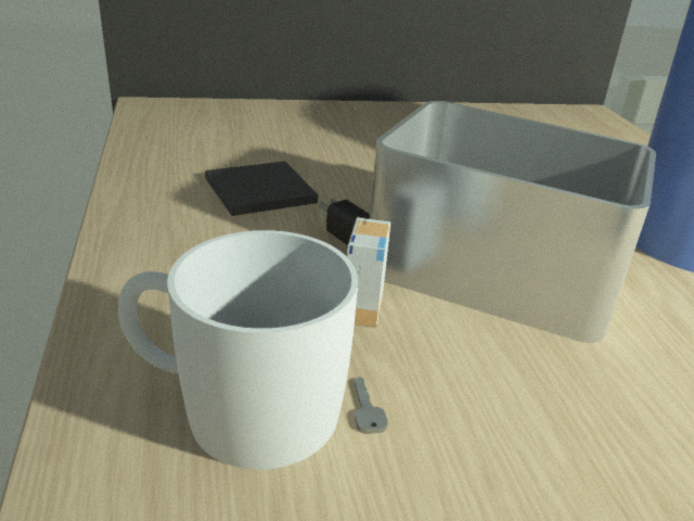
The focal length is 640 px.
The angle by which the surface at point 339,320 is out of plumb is 0°.
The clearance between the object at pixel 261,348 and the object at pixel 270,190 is 8.1 inches.
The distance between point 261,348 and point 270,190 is 13.5 inches.
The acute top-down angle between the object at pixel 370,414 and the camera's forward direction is 12°.
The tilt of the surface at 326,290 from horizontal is 89°.
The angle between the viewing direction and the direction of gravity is 59°.
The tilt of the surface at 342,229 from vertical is 0°.
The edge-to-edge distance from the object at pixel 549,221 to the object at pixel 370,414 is 4.5 inches.
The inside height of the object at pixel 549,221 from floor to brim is 4.2 inches.
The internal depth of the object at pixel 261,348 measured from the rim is 3.7 inches.
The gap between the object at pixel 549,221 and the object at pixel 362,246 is 0.8 inches.
